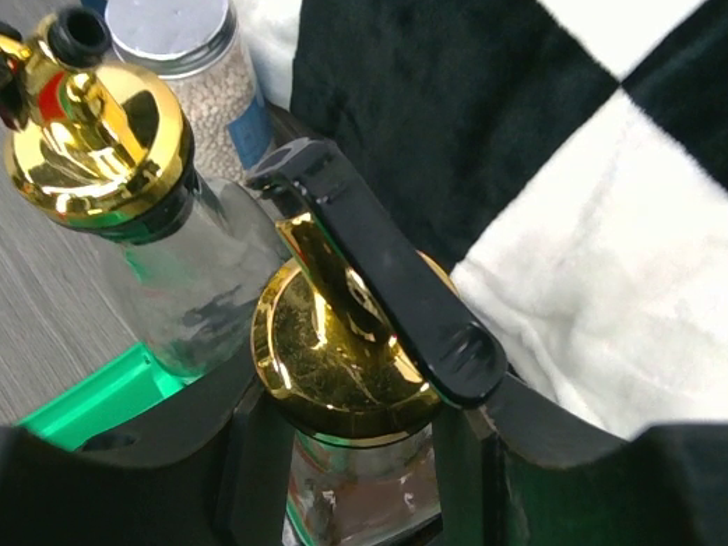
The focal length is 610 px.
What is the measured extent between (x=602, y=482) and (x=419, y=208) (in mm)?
247

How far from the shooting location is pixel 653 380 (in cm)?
22.4

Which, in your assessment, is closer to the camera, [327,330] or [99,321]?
[327,330]

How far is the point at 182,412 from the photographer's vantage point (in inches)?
3.43

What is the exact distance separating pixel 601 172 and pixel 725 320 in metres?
0.066

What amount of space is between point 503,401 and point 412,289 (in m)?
0.024

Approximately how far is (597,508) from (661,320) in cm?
19.3

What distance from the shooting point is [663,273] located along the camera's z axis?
213 millimetres

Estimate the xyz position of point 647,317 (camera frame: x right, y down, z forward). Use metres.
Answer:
(0.104, 0.016, 0.220)

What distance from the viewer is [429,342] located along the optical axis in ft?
0.268

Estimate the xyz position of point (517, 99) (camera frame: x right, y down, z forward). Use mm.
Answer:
(60, -68, 233)

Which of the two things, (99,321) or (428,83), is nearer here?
(428,83)

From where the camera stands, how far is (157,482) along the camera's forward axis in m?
0.053

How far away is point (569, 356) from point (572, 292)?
0.030 m

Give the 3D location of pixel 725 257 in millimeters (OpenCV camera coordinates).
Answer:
(122, -5, 201)

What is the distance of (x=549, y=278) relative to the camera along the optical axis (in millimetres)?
248

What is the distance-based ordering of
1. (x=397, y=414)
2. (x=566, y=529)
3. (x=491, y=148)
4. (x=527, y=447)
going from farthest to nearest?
(x=491, y=148)
(x=397, y=414)
(x=527, y=447)
(x=566, y=529)

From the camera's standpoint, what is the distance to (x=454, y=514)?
0.331 ft

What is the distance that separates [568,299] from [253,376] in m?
0.172

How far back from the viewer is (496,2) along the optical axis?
0.751 feet

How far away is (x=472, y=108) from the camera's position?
0.808 ft

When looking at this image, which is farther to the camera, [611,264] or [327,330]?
[611,264]

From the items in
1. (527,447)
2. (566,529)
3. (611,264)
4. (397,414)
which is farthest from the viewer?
(611,264)
